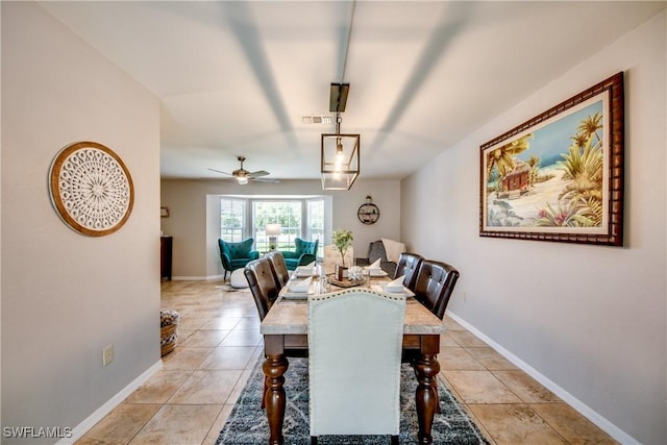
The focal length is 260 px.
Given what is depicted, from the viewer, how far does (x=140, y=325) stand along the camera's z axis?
83.1 inches

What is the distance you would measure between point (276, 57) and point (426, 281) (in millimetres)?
1917

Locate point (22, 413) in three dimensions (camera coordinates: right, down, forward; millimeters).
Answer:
(-1558, 955, 1326)

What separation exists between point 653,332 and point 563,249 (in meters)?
0.66

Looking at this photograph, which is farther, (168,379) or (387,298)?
(168,379)

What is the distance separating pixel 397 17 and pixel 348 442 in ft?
7.97

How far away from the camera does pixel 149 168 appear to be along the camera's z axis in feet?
7.22

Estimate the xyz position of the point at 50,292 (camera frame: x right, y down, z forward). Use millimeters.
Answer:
(-1549, 382, 1450)

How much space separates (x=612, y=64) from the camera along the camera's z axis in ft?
5.38

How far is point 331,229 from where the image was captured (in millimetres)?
6602

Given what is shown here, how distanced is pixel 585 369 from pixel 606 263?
0.75 m

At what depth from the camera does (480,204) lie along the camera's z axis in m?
2.91

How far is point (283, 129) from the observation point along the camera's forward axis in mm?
3064

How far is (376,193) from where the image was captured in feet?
21.1

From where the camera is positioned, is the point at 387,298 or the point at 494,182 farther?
the point at 494,182

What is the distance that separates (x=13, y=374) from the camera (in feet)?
4.22

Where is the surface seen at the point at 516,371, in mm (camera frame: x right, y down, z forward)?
(1600, 1304, 2316)

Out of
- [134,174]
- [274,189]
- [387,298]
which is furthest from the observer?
[274,189]

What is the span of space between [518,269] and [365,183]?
170 inches

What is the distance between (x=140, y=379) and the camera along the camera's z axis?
2.11 meters

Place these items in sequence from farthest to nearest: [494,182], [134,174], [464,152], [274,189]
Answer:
[274,189], [464,152], [494,182], [134,174]

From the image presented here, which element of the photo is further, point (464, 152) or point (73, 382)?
point (464, 152)

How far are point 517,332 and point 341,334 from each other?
2089mm
